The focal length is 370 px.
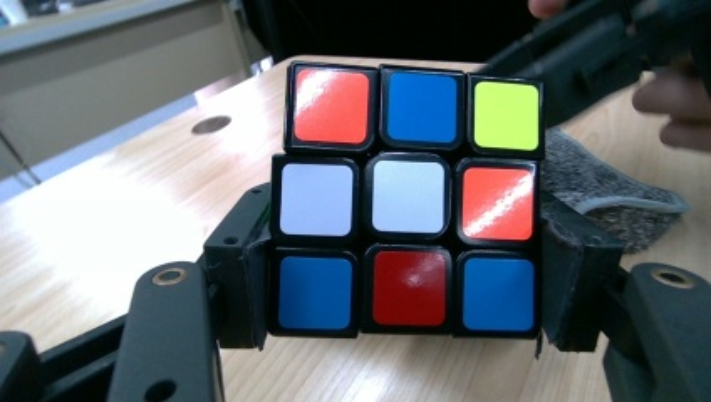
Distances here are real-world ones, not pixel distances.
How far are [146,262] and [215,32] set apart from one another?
166.6 cm

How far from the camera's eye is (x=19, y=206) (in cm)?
35.3

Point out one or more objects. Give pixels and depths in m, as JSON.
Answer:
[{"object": "puzzle cube", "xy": [409, 201], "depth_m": 0.079}]

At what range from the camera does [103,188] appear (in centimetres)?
35.7

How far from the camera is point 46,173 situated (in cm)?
128.5

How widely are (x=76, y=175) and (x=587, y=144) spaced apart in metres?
0.499

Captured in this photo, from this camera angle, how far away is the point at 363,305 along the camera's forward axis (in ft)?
0.256

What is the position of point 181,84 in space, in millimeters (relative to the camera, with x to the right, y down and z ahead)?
(-760, -511, 1588)

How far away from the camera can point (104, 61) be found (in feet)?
4.379

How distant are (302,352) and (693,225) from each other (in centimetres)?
23.2

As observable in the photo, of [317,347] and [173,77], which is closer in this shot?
[317,347]

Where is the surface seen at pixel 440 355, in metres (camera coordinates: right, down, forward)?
(0.040, 0.073, 0.171)

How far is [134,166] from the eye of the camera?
0.387 m

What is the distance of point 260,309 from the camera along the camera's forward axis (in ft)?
0.252

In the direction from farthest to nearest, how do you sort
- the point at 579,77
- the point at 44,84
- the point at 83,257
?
the point at 44,84
the point at 83,257
the point at 579,77

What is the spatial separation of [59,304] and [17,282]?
5.6 centimetres

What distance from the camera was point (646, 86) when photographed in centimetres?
17.3

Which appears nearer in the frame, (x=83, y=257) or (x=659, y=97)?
(x=659, y=97)
